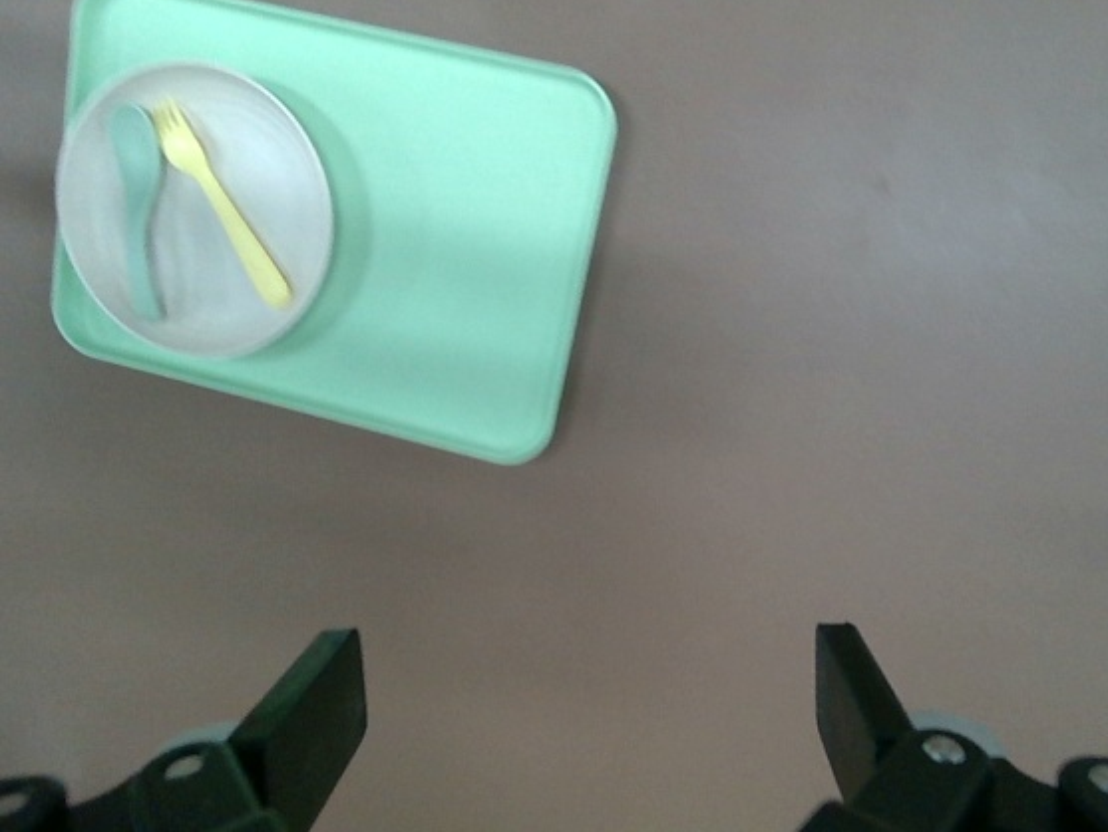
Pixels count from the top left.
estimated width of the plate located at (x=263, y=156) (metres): 0.184
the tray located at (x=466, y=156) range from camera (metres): 0.511
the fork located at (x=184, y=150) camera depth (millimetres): 515
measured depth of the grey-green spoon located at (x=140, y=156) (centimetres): 51.7
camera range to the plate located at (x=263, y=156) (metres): 0.523
